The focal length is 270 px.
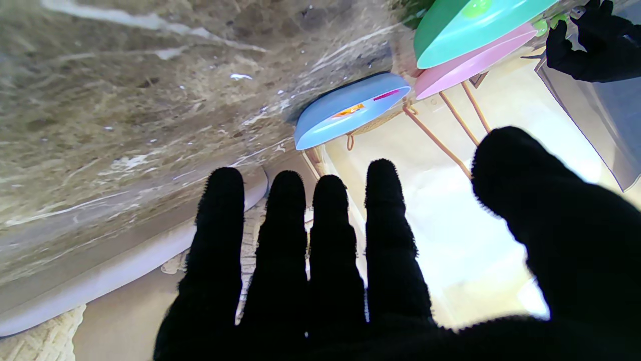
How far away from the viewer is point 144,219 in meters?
0.467

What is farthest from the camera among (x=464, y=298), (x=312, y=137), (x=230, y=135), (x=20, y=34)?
(x=464, y=298)

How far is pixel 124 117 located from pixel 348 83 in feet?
0.580

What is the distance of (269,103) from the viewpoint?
0.216m

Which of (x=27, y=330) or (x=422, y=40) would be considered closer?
(x=422, y=40)

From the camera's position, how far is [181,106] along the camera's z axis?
0.529 feet

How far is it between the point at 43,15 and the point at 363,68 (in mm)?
200

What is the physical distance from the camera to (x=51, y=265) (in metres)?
0.462

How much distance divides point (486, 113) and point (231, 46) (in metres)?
0.726

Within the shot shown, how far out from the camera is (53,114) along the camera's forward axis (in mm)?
119

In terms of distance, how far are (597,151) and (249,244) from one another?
34.16 inches

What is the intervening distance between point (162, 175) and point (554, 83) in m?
0.906

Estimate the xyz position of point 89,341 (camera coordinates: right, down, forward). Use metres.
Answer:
(-0.383, 0.270, 0.444)

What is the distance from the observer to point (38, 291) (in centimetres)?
46.2

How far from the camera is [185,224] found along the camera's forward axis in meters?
0.511

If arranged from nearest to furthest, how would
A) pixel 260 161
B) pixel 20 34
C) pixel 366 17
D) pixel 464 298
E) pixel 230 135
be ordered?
1. pixel 20 34
2. pixel 366 17
3. pixel 230 135
4. pixel 260 161
5. pixel 464 298

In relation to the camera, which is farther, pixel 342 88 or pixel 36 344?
pixel 36 344

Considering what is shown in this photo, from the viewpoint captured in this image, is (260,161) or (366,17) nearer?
(366,17)

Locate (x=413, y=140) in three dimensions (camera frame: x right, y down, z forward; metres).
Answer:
(0.223, -0.089, 0.664)

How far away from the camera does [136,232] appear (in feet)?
1.617

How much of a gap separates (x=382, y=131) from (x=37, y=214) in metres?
0.602

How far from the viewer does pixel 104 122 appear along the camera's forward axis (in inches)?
5.62

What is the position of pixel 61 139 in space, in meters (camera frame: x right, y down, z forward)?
(-0.135, -0.020, 0.140)
